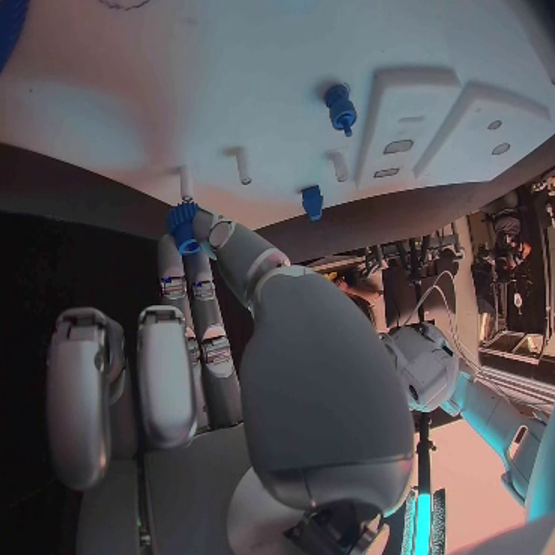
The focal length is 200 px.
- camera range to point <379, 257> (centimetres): 121.8
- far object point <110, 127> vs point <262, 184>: point <262, 184>
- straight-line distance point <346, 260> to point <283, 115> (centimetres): 150.3
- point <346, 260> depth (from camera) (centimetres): 151.6
